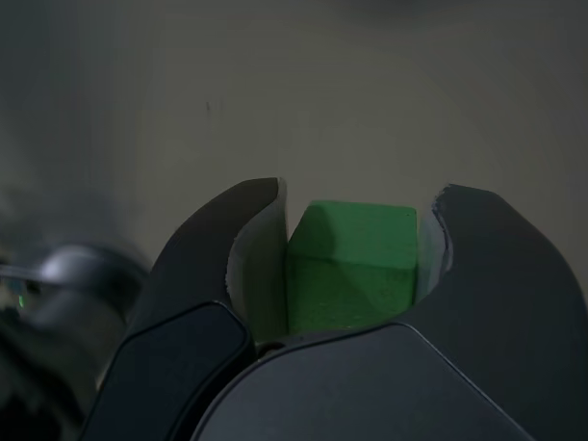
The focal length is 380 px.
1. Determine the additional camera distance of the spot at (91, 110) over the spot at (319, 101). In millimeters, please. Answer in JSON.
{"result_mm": 28}
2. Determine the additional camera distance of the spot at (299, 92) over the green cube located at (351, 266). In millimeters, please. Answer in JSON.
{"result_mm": 80}
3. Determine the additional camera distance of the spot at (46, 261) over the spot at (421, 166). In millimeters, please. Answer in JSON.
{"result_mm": 79}
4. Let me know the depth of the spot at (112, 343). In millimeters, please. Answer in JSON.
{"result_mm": 254}
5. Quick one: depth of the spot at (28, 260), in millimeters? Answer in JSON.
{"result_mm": 276}
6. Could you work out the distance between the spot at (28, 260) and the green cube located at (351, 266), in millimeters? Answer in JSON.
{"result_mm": 277}
